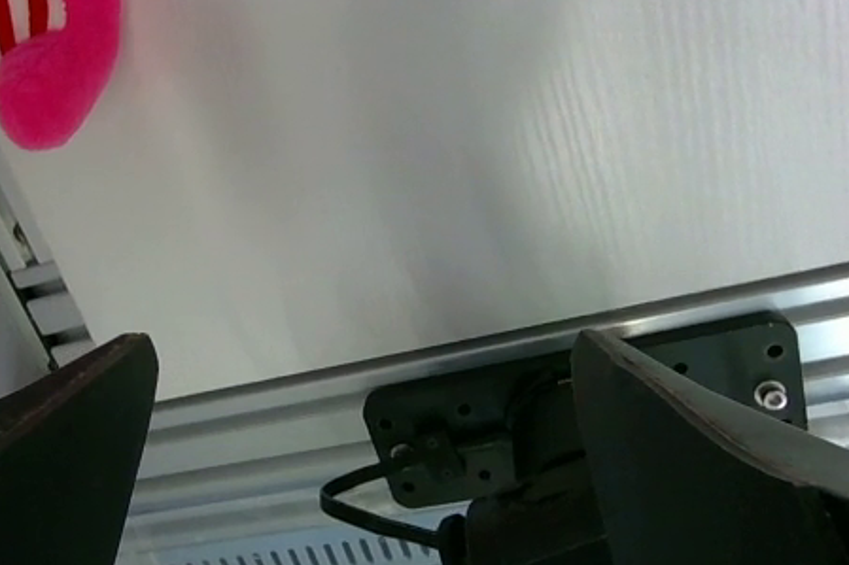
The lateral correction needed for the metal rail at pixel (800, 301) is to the right.
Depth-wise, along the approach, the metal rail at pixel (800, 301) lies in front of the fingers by 11.3 cm.
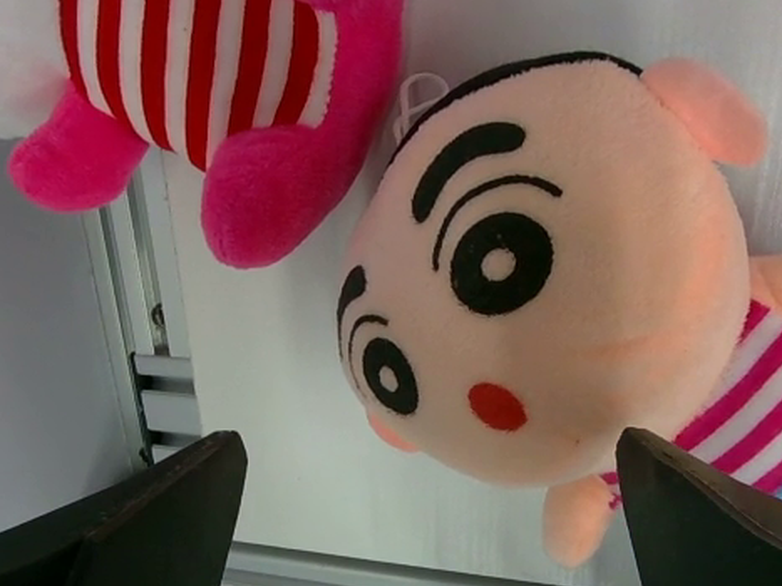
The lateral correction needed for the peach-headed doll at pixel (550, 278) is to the right.
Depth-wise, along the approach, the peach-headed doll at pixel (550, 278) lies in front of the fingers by 1.8 cm.
